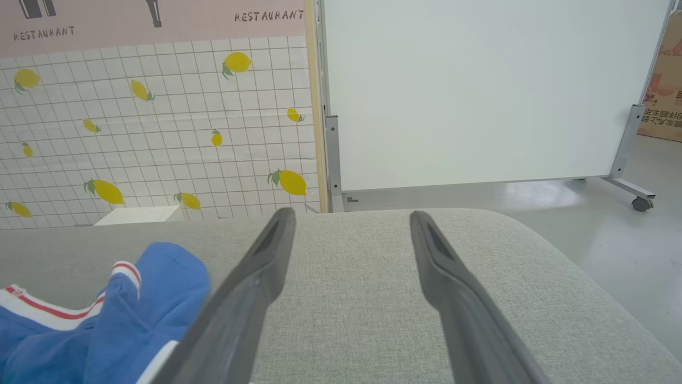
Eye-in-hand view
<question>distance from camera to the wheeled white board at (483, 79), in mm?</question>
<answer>972</answer>
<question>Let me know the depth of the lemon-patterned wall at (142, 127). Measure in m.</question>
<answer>0.832</answer>
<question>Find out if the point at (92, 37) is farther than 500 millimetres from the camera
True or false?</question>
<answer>true</answer>
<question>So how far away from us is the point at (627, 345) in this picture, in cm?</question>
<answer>22.2</answer>
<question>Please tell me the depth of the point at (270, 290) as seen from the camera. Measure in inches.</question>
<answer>3.3</answer>
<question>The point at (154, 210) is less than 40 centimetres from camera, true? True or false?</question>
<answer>false</answer>
